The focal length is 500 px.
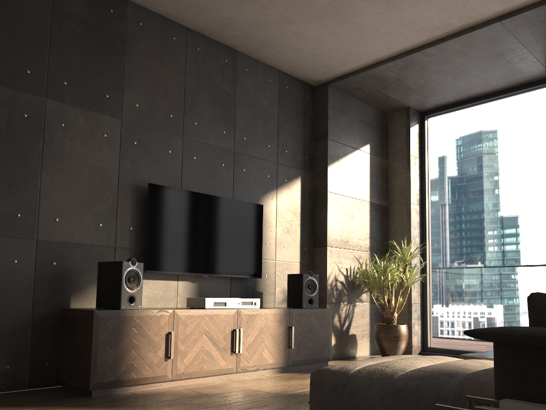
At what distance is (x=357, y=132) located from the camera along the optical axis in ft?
19.6

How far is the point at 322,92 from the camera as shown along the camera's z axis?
18.9 feet

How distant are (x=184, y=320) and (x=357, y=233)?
276 cm

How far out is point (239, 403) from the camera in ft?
9.80

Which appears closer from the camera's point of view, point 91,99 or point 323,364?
point 91,99

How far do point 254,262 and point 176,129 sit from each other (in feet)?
4.61

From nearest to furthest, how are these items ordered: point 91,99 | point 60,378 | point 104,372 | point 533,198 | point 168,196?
1. point 104,372
2. point 60,378
3. point 91,99
4. point 168,196
5. point 533,198

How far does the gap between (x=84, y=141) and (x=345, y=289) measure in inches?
124

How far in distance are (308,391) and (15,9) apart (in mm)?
3353

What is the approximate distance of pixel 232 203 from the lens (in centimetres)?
465

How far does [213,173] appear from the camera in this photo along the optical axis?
4.65 meters

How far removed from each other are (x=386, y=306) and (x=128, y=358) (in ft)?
9.95

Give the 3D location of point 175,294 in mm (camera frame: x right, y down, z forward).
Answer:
(-826, 761, 4192)

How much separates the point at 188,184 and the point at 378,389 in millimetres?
2886

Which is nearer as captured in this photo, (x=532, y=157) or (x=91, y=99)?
(x=91, y=99)

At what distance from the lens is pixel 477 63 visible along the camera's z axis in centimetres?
511

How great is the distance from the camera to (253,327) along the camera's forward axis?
13.3 feet

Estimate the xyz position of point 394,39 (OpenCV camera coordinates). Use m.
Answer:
(1.13, -1.53, 4.80)

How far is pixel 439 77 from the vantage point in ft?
17.9

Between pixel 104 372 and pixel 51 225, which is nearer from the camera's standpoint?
pixel 104 372

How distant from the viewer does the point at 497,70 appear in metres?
5.26

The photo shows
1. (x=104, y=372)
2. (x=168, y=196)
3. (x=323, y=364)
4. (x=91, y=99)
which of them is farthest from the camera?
(x=323, y=364)

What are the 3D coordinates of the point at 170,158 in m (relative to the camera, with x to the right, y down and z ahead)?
(-0.88, -0.39, 4.33)
